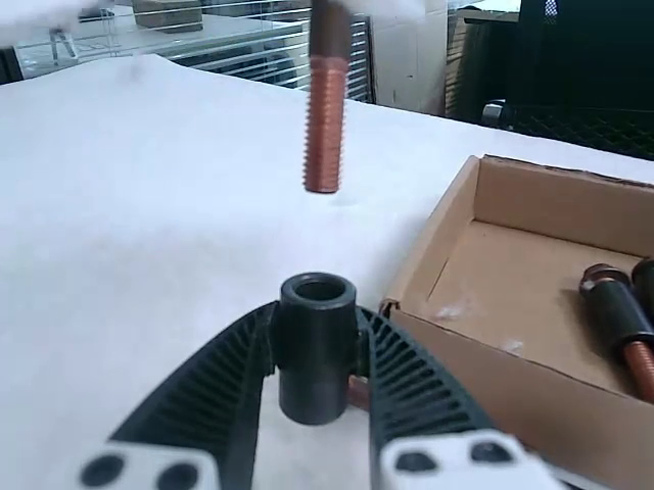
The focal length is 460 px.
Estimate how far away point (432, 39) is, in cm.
115.2
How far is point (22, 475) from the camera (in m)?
0.146
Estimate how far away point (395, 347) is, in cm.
10.8
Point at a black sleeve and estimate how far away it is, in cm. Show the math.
Pixel: (315, 352)
Edge pixels: (311, 273), (318, 425)
Apparent span = √((318 - 311)² + (425 - 273)²) = 152 px
True span ≈ 4.0 cm
Distance from the camera = focal length · true span / apparent span = 460 · 4.0 / 152 = 12.1 cm
